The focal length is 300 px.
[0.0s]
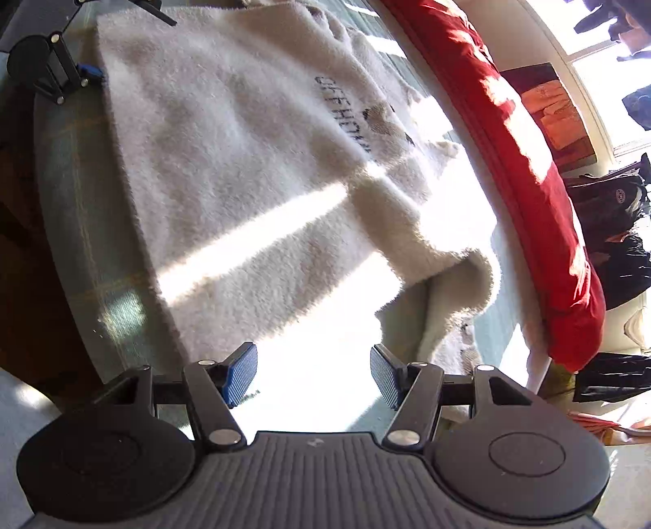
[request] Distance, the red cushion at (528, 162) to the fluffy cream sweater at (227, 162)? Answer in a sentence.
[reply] The actual distance between the red cushion at (528, 162) and the fluffy cream sweater at (227, 162) is close to 75.3 cm.
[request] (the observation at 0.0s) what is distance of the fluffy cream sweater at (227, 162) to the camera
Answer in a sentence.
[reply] The fluffy cream sweater at (227, 162) lies at roughly 25.1 cm from the camera.
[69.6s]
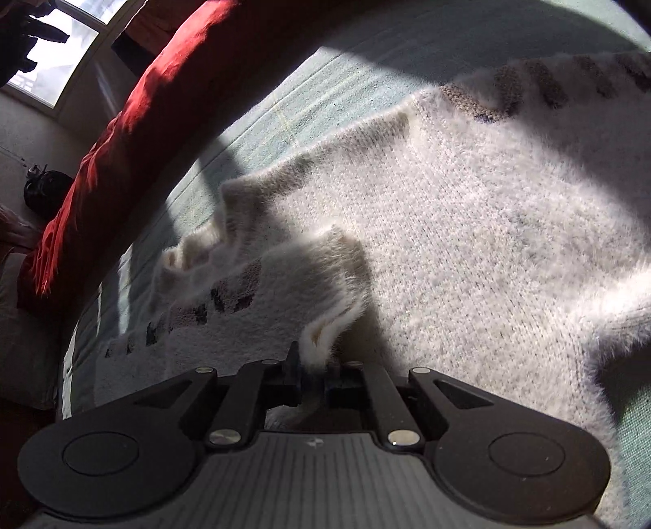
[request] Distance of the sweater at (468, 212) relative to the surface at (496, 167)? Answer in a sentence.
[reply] The actual distance between the surface at (496, 167) and the sweater at (468, 212) is close to 3.0 cm.
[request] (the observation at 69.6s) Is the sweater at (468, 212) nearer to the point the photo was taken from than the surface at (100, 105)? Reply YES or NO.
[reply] YES
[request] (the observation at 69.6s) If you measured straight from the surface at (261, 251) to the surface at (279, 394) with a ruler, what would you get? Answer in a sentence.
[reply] A straight line from the surface at (261, 251) to the surface at (279, 394) would be 14.5 cm long.
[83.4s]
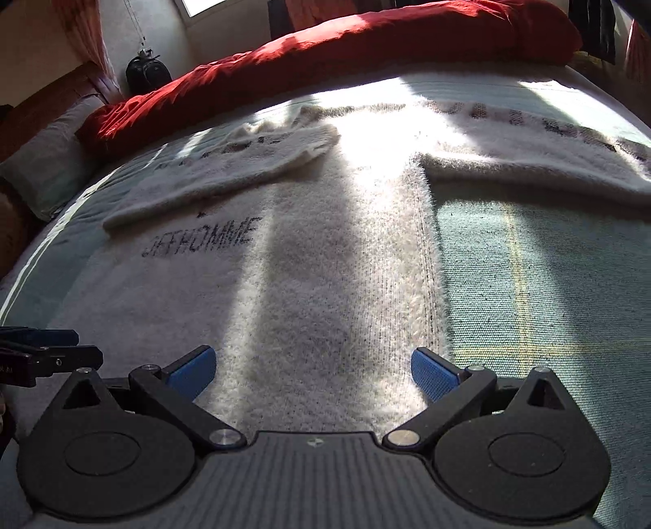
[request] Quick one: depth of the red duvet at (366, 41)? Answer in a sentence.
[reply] The depth of the red duvet at (366, 41) is 54.2 cm.
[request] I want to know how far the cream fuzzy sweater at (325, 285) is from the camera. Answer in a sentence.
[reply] The estimated depth of the cream fuzzy sweater at (325, 285) from the camera is 19.5 cm.
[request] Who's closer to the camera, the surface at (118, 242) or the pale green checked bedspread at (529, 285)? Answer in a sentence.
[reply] Between the surface at (118, 242) and the pale green checked bedspread at (529, 285), the one closer to the camera is the pale green checked bedspread at (529, 285).
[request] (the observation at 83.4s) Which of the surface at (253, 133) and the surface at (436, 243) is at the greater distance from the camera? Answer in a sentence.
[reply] As for the surface at (253, 133) and the surface at (436, 243), the farther away is the surface at (253, 133).
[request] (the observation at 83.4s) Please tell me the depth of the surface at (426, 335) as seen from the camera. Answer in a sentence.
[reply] The surface at (426, 335) appears at a camera distance of 15.4 cm.
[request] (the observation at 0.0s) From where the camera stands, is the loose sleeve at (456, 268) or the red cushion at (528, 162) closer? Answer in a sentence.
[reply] Between the loose sleeve at (456, 268) and the red cushion at (528, 162), the one that comes first in depth is the loose sleeve.
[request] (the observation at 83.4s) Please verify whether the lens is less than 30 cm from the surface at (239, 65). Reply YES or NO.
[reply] NO
